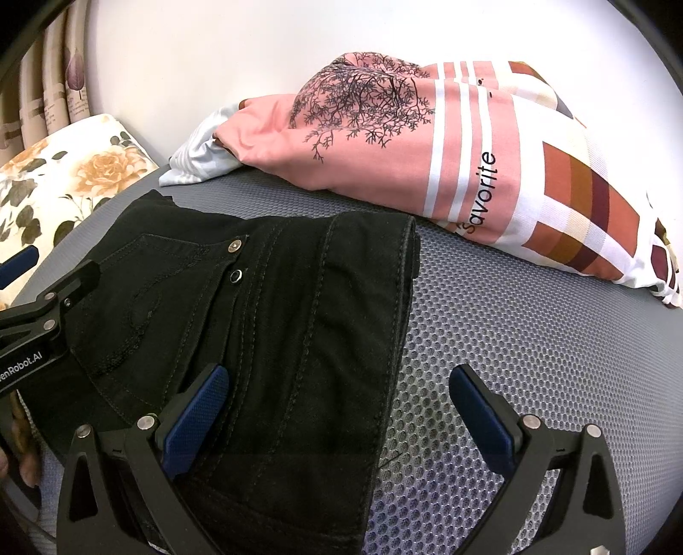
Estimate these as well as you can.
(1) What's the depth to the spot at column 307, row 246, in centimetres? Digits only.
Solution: 11.9
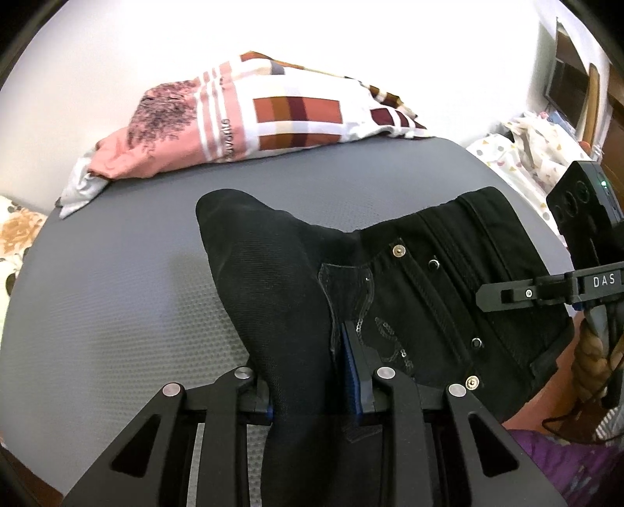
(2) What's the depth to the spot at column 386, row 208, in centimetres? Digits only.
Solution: 32.1
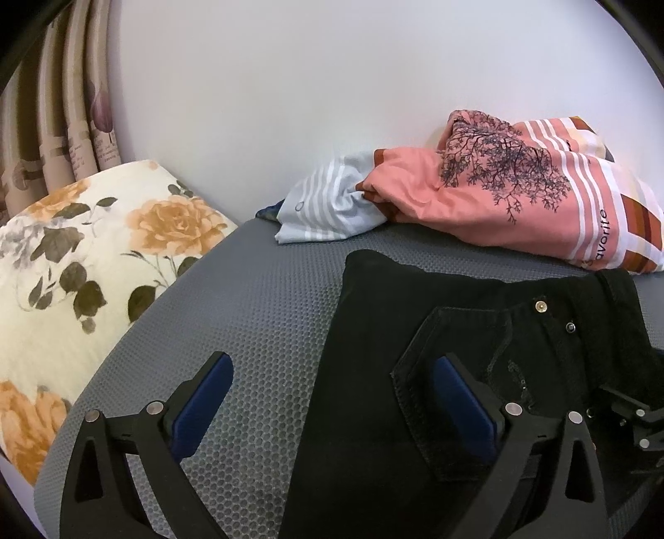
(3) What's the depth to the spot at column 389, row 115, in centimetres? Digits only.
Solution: 34.5
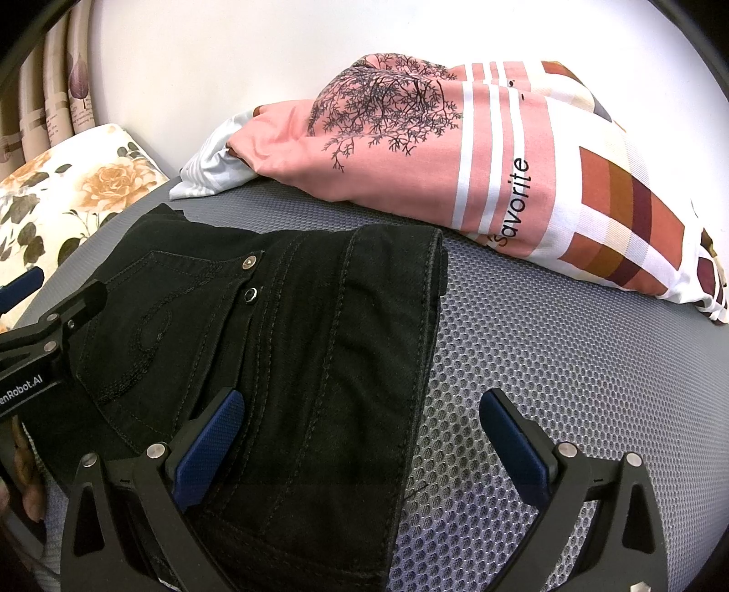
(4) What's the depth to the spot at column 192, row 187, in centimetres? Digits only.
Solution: 30.9
